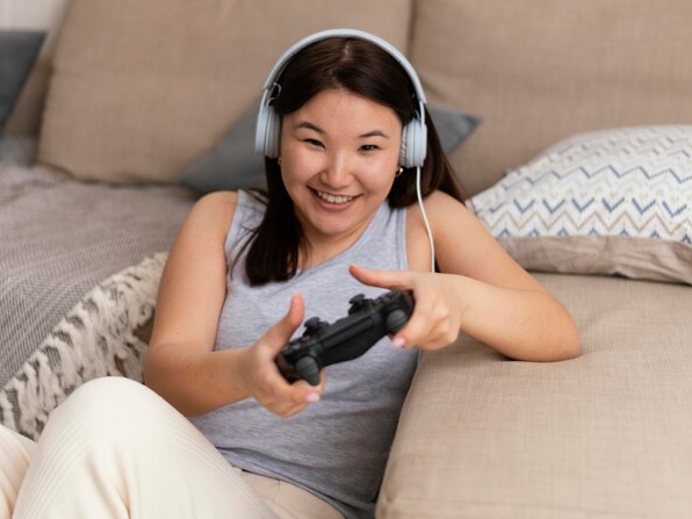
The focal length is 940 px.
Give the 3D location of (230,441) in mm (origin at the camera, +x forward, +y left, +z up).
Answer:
(1156, 142, -224)

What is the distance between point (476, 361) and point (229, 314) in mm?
326

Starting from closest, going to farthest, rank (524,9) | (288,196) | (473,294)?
(473,294) < (288,196) < (524,9)

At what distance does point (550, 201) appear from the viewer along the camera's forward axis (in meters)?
1.45

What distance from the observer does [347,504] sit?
1149 mm

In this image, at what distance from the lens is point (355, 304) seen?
0.86 metres

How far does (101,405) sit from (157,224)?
0.89 meters

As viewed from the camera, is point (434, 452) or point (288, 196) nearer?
point (434, 452)

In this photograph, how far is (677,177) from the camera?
55.0 inches

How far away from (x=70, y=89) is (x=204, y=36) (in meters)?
0.35

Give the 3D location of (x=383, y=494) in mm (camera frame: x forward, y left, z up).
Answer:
(893, -36, -223)

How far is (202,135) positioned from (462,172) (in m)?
0.59

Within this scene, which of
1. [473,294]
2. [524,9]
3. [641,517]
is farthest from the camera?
[524,9]

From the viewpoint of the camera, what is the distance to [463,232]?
1.24m

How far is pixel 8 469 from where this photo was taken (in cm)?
104

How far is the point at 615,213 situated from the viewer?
140 centimetres

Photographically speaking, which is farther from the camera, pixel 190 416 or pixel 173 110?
pixel 173 110

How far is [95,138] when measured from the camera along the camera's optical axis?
2.12m

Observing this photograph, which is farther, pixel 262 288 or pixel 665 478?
pixel 262 288

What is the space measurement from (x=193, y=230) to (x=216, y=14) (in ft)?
3.18

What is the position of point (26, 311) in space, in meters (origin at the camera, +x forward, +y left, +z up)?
(1.44, 0.49, -0.08)

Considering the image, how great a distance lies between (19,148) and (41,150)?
121 millimetres

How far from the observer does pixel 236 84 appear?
2037mm
